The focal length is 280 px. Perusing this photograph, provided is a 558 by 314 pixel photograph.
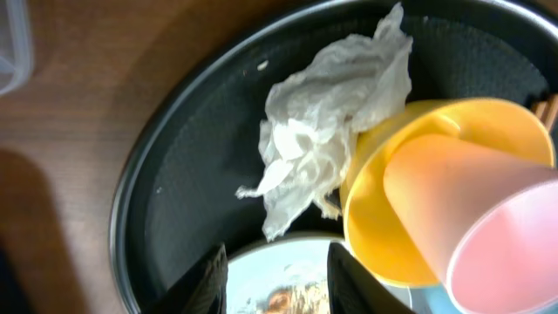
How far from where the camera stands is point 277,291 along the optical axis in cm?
22.4

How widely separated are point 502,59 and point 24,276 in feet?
1.172

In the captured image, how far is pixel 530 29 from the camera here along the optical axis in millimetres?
157

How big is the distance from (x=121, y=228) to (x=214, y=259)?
125 mm

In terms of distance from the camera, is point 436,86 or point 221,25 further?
point 436,86

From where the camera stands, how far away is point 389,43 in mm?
156

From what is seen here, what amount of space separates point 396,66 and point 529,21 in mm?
78

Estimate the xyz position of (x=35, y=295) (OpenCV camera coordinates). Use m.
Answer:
(-0.183, 0.103, 0.209)

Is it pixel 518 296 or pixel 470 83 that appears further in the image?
pixel 470 83

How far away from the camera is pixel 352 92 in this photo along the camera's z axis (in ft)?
0.489

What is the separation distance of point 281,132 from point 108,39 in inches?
4.17

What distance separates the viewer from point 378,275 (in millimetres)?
170

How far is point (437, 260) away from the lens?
0.123 meters

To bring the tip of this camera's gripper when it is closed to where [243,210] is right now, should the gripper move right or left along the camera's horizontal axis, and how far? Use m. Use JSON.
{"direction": "left", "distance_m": 0.024}

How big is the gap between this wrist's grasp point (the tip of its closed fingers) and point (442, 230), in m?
0.074

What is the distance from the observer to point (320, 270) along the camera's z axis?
8.67 inches

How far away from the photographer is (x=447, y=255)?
0.115m

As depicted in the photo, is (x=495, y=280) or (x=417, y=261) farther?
(x=417, y=261)

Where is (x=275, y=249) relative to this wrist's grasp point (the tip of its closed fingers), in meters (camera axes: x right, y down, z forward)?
(-0.002, 0.031, 0.104)

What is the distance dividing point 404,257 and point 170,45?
189mm

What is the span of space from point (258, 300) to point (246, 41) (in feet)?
0.630

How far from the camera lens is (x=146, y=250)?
0.201 meters

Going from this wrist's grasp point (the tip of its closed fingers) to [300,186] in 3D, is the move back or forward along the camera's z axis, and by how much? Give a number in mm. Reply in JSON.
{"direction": "forward", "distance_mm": 68}

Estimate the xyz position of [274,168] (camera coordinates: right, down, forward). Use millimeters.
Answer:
(-3, 6, 160)

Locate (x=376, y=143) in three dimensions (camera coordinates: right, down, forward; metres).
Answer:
(0.048, -0.007, 0.140)
